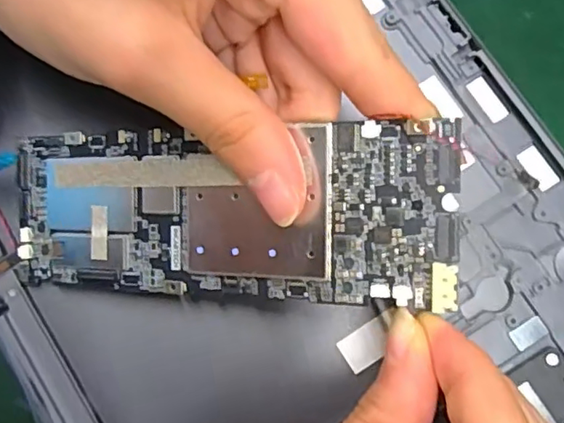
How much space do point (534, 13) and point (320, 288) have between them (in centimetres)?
13.9

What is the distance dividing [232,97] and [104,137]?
50mm

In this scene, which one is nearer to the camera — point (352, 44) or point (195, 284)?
point (352, 44)

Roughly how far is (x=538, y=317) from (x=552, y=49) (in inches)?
3.91

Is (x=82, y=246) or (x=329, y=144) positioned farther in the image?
(x=82, y=246)

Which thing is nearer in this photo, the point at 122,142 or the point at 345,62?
the point at 345,62

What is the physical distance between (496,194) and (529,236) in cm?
1.5

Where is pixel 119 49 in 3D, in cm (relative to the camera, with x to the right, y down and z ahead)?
(-3.3, -3.3, 11.7)

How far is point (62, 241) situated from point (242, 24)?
0.264ft

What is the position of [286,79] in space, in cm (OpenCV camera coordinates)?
(0.1, -3.2, 14.0)

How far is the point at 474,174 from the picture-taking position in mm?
177

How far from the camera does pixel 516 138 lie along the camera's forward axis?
0.582ft

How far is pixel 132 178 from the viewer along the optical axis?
15.8 cm

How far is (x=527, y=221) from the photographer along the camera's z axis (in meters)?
0.172

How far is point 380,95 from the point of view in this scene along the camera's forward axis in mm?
131

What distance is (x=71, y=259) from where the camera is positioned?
165 mm

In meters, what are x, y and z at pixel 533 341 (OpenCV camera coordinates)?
(0.071, 0.037, 0.167)

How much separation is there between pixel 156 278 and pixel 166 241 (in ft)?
0.035

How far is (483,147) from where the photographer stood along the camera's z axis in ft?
0.580

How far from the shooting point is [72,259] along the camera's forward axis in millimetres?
165

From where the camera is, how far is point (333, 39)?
0.122m
